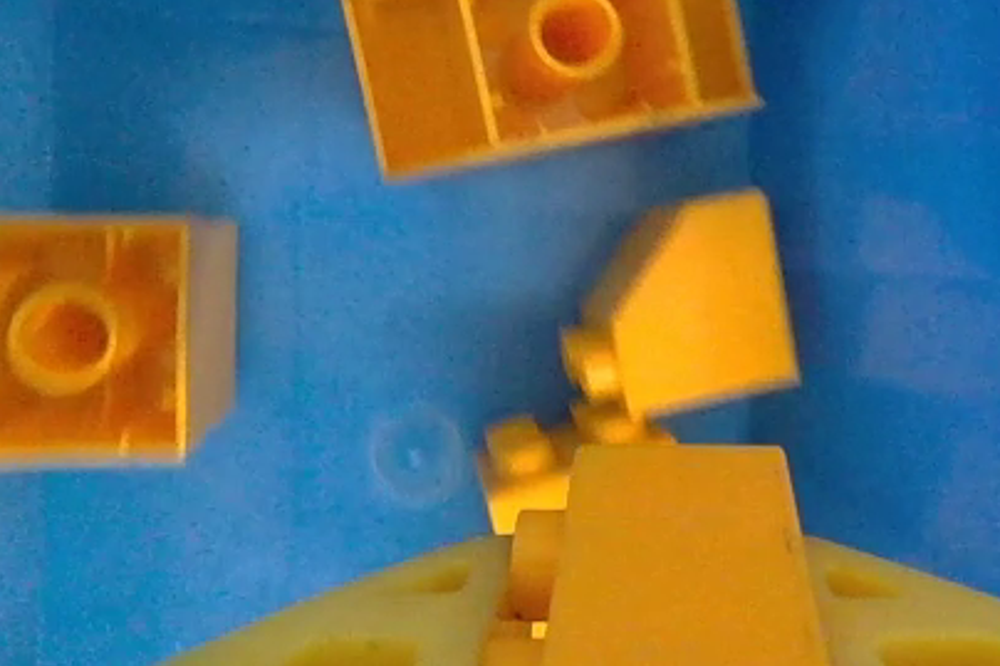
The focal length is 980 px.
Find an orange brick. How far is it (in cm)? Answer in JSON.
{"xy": [684, 625], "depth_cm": 6.5}
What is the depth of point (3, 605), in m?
0.153
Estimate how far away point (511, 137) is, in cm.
14.4
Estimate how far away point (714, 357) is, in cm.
15.7
